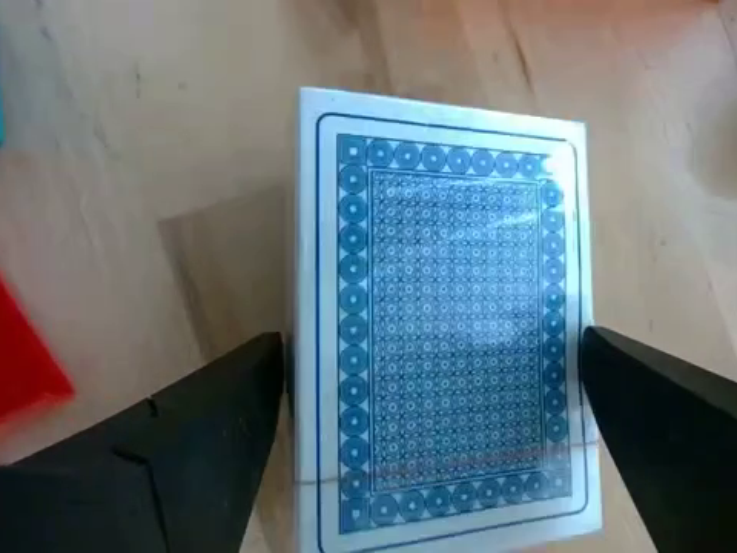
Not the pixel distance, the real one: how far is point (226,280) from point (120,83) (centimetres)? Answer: Measured in 3D, the distance from point (226,280) to point (120,83) is 4.9 cm.
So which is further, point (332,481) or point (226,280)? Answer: Seen from the camera, of point (332,481) and point (226,280) the further one is point (226,280).
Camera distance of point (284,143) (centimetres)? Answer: The distance between the camera and point (284,143) comes out to 11.5 cm.
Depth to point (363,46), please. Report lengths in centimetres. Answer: In this image, the depth of point (363,46) is roughly 11.8 cm.
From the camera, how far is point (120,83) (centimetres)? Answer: From the lens, point (120,83) is about 11.2 cm away.
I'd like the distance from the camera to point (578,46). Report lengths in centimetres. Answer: Point (578,46) has a depth from the camera of 12.4 cm.
